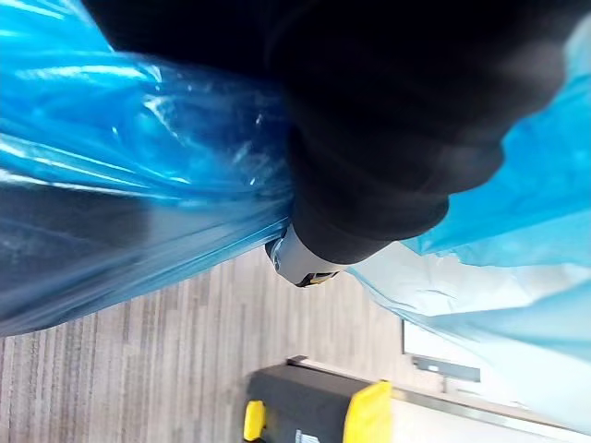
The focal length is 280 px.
**Question:** Is the surface at (51, 310) nearer the camera than the surface at (222, 326), or is it the reverse?
**Answer:** the surface at (51, 310)

**Question:** depth check: the surface at (22, 287) vs the surface at (224, 377), which is farther
**Answer:** the surface at (224, 377)

**Question:** In the actual world, the surface at (488, 136) is how far from the surface at (362, 208)? No need to be exact.
**Answer:** 33 mm

**Question:** Camera distance of the surface at (488, 136)? No need to be exact.
**Answer:** 57 mm

**Question:** How far back from the lens is the surface at (186, 400)? No need to be exact.
**Answer:** 855 mm

**Question:** What's the depth of the surface at (362, 208) in this frame? No need to be exact.
**Answer:** 78 mm

**Question:** What's the spatial distance between the surface at (224, 377) and the surface at (222, 326)? No need to be exact.
**Answer:** 184 mm

